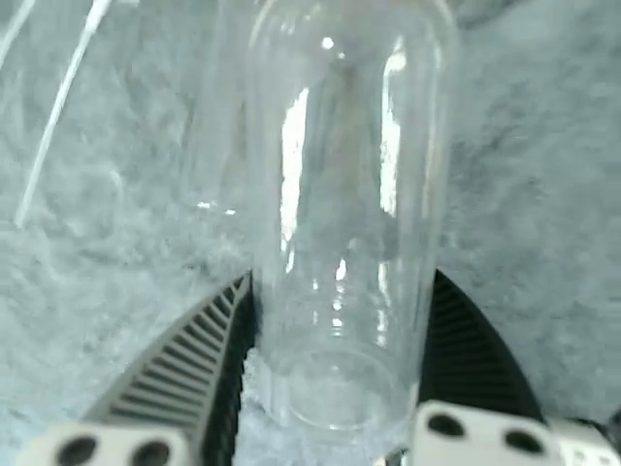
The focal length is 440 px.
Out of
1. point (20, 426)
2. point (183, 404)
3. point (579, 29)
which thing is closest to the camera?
point (183, 404)

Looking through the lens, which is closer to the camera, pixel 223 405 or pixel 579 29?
pixel 223 405

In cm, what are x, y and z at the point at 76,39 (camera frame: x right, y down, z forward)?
(-9.8, -8.2, 18.3)

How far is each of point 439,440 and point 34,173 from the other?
0.21m

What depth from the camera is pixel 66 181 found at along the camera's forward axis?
0.20 m

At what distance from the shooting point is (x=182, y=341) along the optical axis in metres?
0.10

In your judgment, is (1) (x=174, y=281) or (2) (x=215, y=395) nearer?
(2) (x=215, y=395)

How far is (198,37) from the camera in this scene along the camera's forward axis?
17.6 cm

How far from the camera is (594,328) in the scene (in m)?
0.19

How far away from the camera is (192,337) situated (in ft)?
0.33

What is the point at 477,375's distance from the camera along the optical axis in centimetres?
8.9

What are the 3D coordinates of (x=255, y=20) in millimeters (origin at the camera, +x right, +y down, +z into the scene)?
(-21, -84, 171)

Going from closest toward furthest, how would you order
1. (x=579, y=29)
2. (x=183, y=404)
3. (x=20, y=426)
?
(x=183, y=404), (x=579, y=29), (x=20, y=426)

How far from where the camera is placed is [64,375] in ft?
0.75

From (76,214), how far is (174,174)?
0.05 metres

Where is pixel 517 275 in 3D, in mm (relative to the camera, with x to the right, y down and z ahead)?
(87, 16, 184)

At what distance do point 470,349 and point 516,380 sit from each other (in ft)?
0.04

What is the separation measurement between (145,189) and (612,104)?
192 millimetres

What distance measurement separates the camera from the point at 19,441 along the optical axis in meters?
0.25

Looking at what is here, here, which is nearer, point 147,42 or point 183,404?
point 183,404

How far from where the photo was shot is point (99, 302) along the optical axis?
215 mm

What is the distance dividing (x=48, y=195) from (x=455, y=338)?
0.19 m

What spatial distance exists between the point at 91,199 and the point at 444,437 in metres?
0.18
